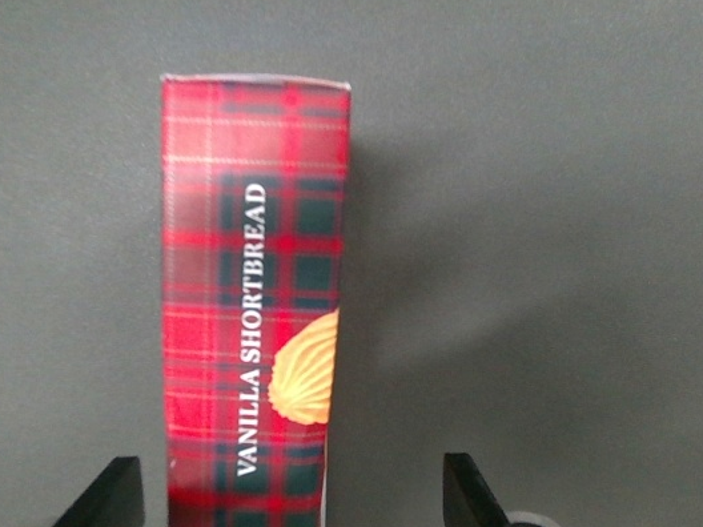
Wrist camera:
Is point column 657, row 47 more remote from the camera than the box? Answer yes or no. yes
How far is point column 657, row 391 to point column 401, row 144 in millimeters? 155 mm
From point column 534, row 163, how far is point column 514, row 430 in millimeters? 116 mm
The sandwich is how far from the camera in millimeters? not visible
